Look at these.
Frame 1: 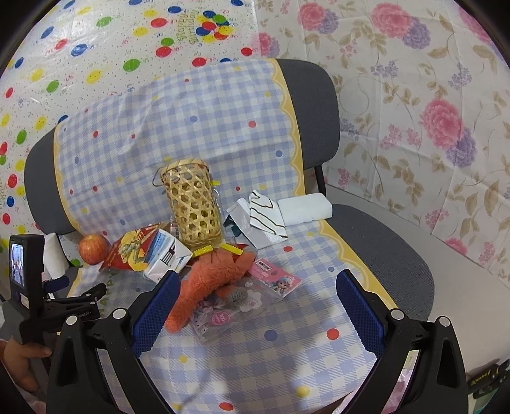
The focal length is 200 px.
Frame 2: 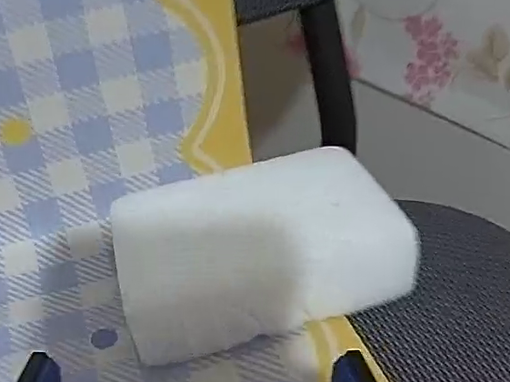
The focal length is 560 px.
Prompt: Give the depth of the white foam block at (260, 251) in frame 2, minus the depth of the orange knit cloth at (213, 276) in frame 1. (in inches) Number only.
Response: -1.3

